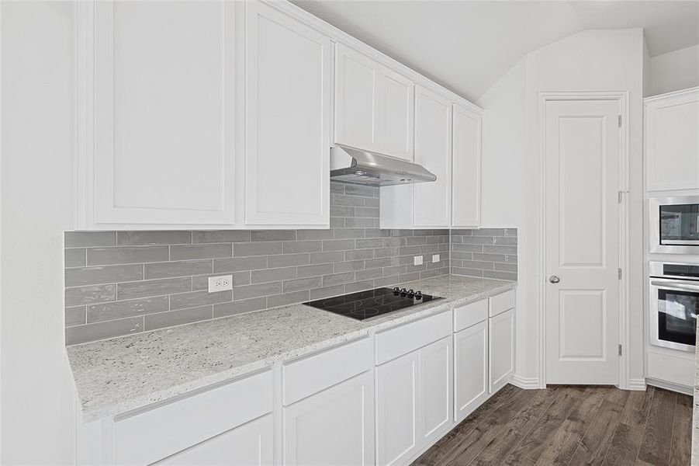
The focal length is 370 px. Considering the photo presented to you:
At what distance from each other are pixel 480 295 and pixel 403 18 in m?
2.01

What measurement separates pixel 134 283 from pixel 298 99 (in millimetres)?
1174

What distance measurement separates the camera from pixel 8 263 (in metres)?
1.40

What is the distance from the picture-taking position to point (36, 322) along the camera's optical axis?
1.46 metres

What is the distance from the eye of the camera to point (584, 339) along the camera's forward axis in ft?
10.5

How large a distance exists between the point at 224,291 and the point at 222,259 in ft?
0.56

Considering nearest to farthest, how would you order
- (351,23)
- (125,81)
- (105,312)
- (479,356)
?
(125,81) → (105,312) → (351,23) → (479,356)

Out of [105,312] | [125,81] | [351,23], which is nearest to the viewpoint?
[125,81]

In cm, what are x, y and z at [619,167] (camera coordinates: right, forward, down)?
(229, 313, -56)

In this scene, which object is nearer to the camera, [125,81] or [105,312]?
[125,81]

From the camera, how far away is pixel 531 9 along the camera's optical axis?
108 inches

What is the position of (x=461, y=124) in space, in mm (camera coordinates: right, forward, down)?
(961, 3178, -931)

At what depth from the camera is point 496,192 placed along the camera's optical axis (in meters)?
3.43

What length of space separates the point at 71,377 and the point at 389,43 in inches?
101

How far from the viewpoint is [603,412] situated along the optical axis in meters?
2.81

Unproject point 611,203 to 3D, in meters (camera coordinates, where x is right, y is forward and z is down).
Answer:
(2.24, 3.15, -0.25)

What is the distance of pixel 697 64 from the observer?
3.38 metres

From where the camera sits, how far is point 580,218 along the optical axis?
126 inches

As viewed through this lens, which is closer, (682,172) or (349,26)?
(349,26)

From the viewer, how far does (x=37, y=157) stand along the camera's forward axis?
1.44m

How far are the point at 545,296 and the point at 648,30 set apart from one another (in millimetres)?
2420

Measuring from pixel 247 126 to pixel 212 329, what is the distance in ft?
3.18
